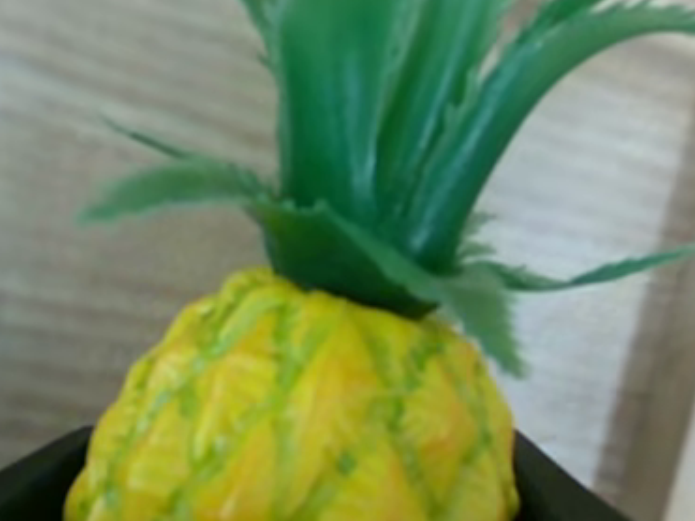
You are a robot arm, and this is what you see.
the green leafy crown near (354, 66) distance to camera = 8.6 centimeters
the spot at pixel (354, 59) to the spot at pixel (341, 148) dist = 1.1 centimeters
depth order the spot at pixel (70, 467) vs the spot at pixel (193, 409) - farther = The spot at pixel (70, 467)
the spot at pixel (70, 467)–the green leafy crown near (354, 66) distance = 6.7 centimeters
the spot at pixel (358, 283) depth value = 9.3 centimeters
